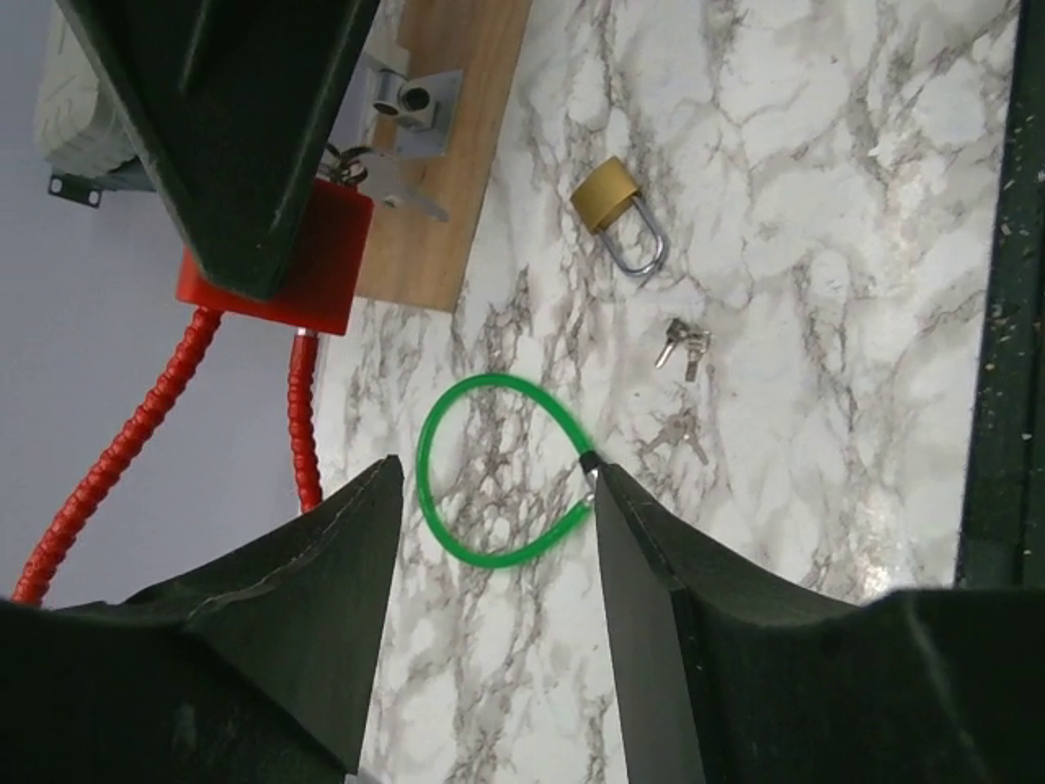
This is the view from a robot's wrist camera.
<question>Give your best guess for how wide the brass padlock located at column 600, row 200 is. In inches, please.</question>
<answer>2 inches</answer>
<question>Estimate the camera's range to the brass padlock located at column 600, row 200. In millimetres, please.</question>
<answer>561 millimetres</answer>
